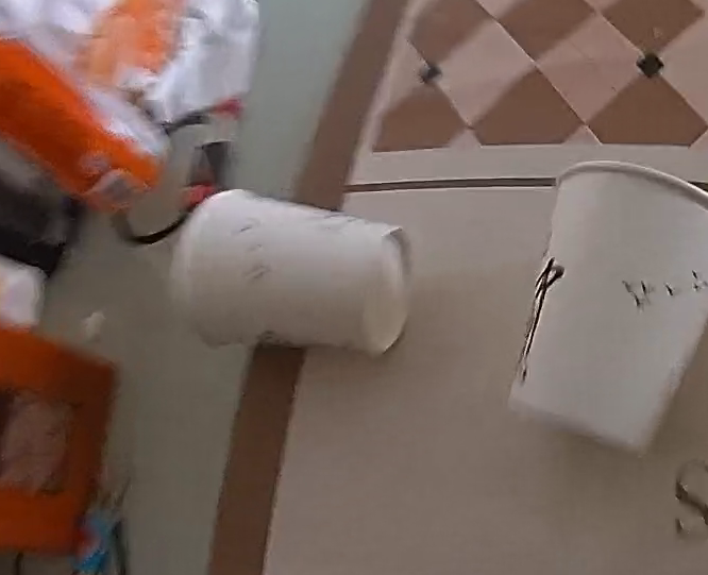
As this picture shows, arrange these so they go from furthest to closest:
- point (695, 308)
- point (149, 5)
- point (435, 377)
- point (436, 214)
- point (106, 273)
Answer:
point (149, 5) > point (106, 273) > point (436, 214) > point (435, 377) > point (695, 308)

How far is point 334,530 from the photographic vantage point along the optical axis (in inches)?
11.08

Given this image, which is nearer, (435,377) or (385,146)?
(435,377)

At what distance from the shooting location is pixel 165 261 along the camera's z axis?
0.41 m

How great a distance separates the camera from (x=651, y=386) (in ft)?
0.67

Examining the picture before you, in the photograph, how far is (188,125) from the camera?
45.7cm

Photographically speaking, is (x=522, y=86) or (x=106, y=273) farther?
(x=106, y=273)

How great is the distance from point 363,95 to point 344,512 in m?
0.24

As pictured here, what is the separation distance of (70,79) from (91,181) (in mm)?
71

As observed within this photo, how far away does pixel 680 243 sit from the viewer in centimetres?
20.3

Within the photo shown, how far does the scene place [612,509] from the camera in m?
0.23

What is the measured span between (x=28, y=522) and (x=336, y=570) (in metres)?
0.19

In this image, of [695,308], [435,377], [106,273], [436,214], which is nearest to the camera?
[695,308]

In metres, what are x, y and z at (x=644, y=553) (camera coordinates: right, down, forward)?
(0.110, 0.101, 0.216)

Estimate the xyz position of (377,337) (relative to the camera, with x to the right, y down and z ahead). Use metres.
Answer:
(0.010, 0.022, 0.283)

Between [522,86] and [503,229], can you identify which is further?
[522,86]

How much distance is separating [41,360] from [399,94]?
9.88 inches

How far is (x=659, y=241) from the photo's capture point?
0.670ft

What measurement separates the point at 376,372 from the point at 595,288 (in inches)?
4.88

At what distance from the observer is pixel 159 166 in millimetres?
440

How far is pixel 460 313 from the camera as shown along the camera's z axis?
296mm

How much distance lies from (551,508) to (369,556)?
0.276 ft

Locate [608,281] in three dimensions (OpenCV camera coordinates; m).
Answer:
(0.085, -0.004, 0.209)
